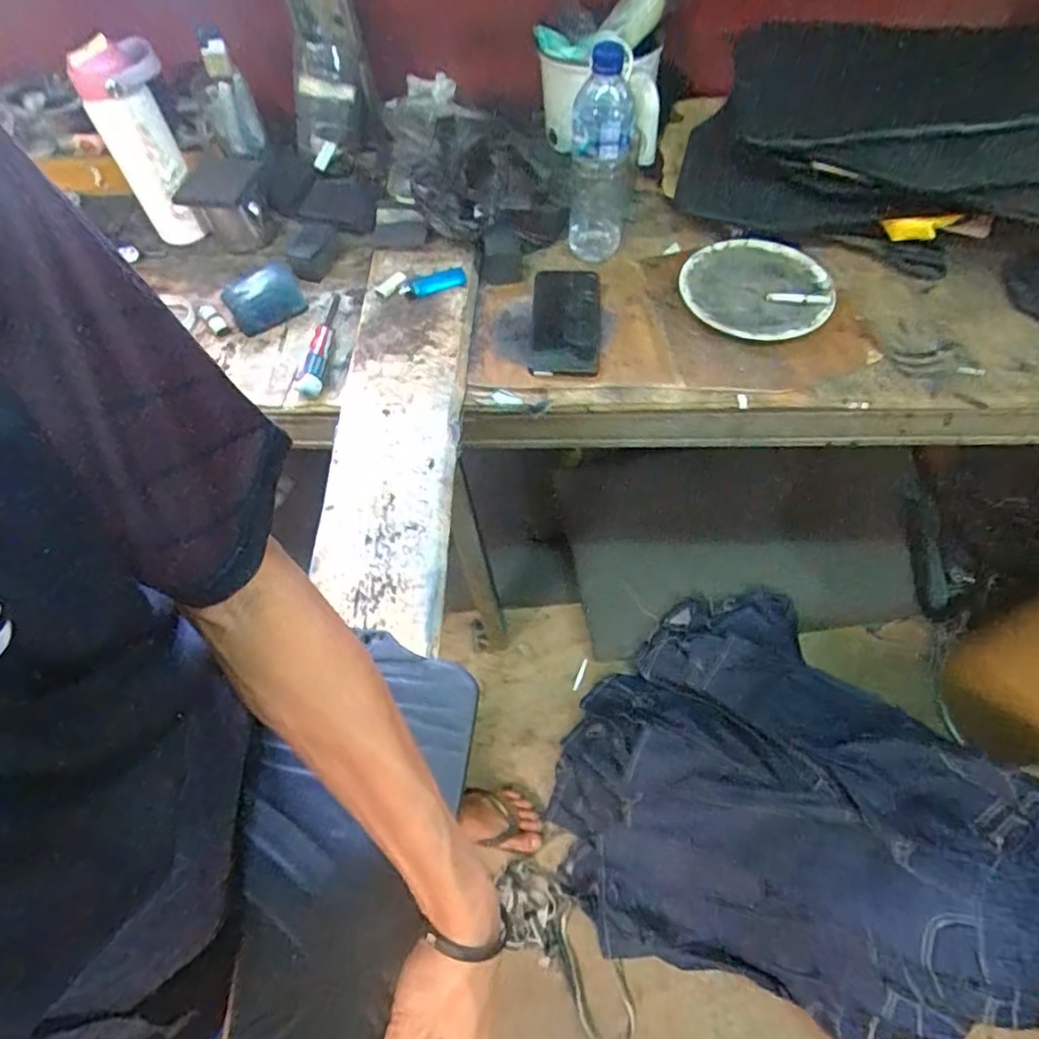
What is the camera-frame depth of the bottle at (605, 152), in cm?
70.6
